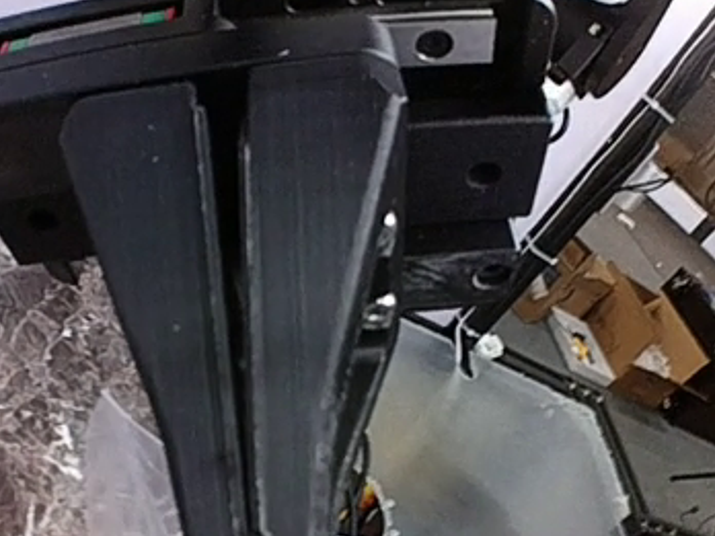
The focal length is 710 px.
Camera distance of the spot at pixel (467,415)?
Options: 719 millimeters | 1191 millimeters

719 millimeters

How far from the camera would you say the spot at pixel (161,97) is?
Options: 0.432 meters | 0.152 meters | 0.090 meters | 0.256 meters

0.090 meters

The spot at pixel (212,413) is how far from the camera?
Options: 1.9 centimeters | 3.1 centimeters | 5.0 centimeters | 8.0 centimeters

8.0 centimeters

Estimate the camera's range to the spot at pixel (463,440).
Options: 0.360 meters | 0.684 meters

0.684 meters

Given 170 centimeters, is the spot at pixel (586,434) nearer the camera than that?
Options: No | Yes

Yes

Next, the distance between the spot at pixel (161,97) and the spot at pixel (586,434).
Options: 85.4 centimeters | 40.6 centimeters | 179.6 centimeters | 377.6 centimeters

85.4 centimeters

